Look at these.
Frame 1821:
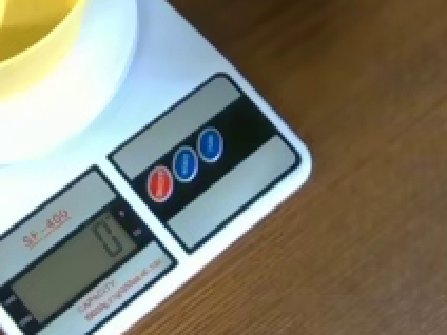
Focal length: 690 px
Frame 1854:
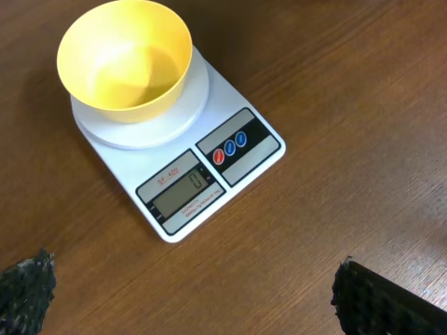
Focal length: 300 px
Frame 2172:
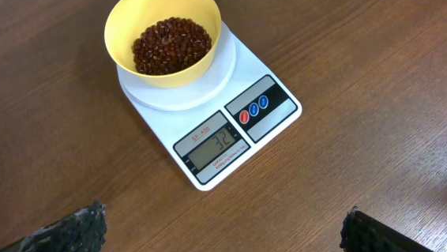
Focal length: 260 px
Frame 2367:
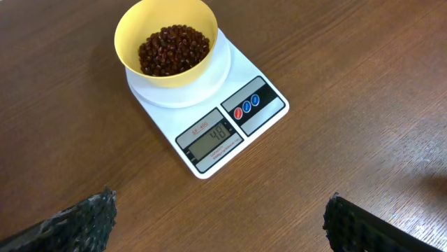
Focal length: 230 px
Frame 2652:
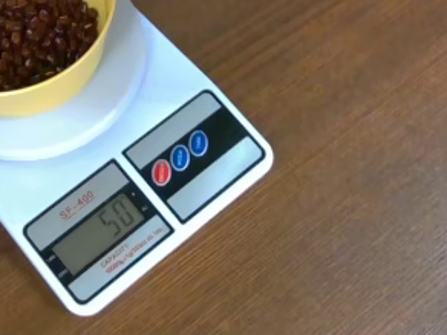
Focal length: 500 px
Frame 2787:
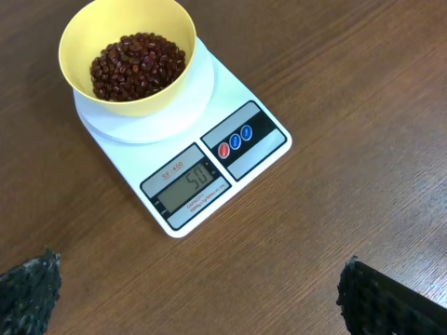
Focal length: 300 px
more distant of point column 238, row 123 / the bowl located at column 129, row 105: point column 238, row 123
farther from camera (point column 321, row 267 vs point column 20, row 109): point column 20, row 109
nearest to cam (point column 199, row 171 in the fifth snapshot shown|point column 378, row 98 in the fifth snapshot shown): point column 199, row 171 in the fifth snapshot shown
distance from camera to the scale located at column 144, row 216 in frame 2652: 28 centimeters
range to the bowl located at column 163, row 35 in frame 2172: 31 centimeters
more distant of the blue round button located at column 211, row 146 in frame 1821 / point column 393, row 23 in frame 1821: point column 393, row 23 in frame 1821
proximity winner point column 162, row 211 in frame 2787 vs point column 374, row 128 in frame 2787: point column 162, row 211 in frame 2787
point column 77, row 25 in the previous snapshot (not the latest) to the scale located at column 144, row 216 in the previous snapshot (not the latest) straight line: 12 centimeters
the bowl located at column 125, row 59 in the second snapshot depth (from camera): 30 centimeters
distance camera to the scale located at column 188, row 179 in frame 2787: 28 centimeters
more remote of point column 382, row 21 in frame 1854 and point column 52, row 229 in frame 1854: point column 382, row 21 in frame 1854
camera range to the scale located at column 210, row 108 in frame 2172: 30 centimeters
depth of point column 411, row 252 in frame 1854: 29 centimeters
